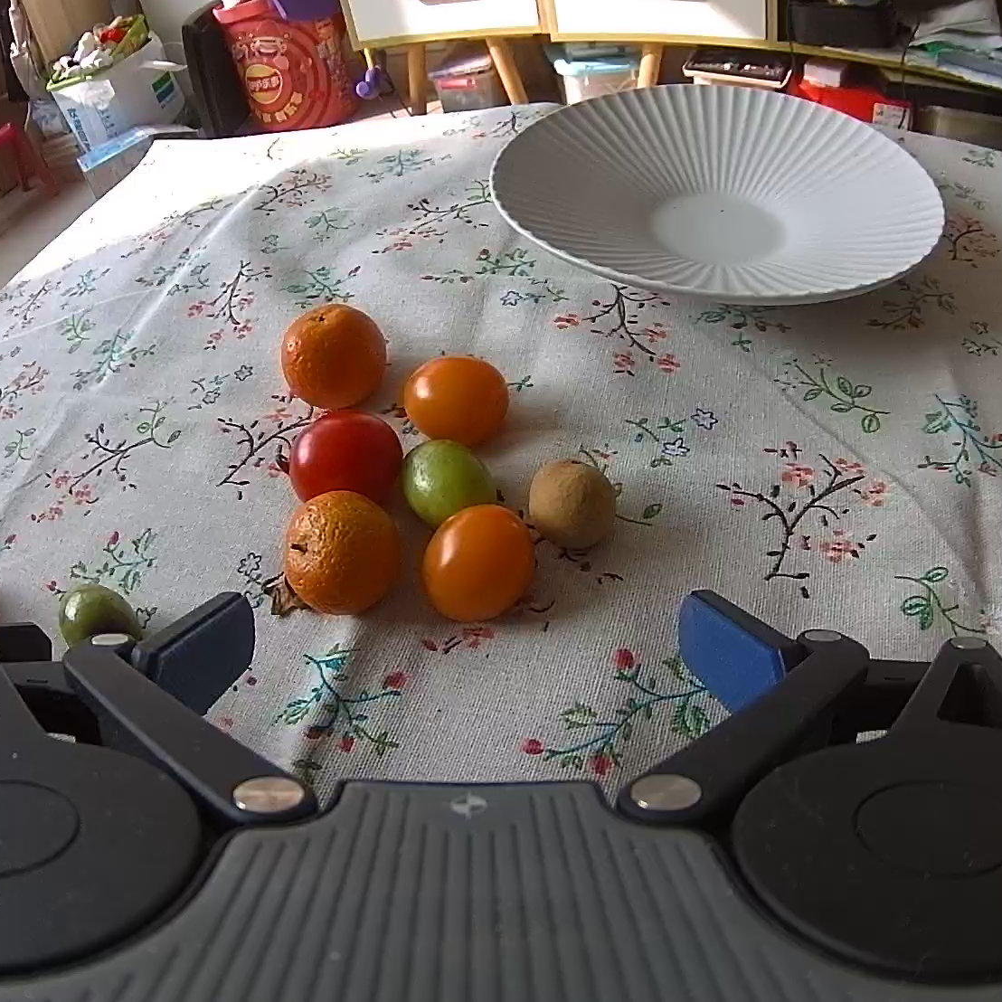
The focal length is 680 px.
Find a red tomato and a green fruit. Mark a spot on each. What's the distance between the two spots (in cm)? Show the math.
Red tomato: pixel (347, 449), depth ≈ 21.5 cm
Green fruit: pixel (443, 477), depth ≈ 20.6 cm
Difference in the image plane ≈ 3.2 cm
Depth difference = 21.5 − 20.6 = 0.9 cm
Total distance = √(difference in the image plane² + depth difference²) = √(3.2² + 0.9²) = 3.3 cm
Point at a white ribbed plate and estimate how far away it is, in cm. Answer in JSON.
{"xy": [740, 195], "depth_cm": 31.2}
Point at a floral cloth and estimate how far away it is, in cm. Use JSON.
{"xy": [956, 449], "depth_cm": 18.9}
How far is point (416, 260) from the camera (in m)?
0.32
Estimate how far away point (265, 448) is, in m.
0.26
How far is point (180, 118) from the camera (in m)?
1.46
